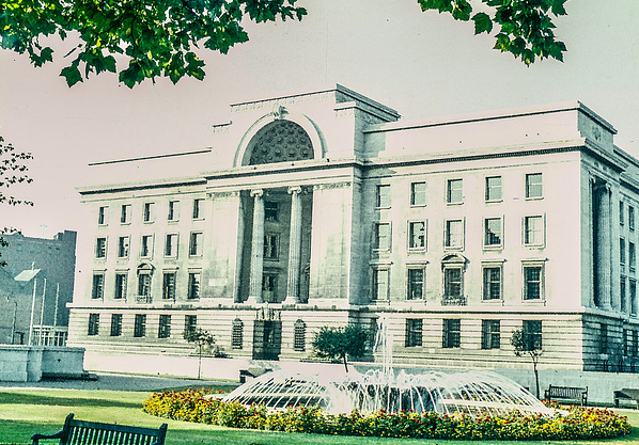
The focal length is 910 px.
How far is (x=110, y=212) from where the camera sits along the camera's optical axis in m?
77.7

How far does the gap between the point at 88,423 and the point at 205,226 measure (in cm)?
5891

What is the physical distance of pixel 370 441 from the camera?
20032 mm

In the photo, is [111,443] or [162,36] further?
[162,36]

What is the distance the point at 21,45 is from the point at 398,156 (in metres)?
48.3

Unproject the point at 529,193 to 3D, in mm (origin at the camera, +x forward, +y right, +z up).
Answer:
(57213, 13259, 1822)

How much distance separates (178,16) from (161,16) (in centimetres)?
67

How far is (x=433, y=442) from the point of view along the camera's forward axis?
2030 cm

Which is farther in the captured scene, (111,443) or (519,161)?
(519,161)

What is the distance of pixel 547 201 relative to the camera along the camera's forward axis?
185 feet

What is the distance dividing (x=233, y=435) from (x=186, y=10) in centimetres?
1026

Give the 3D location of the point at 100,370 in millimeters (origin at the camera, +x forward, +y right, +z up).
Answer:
(66838, -16031, -10897)

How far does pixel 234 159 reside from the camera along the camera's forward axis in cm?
6873

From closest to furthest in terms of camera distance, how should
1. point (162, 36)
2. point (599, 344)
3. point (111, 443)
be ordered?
point (111, 443), point (162, 36), point (599, 344)

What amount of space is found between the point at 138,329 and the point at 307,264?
1594 cm

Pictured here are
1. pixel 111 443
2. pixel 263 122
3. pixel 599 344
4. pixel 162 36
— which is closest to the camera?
pixel 111 443

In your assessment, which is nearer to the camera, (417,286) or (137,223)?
(417,286)

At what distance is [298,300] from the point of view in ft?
213

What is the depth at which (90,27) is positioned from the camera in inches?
541

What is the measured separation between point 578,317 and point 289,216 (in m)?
24.7

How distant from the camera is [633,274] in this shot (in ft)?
212

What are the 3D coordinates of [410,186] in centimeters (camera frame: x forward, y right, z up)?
(6178, 622, 247)

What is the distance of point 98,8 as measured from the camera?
1342 cm
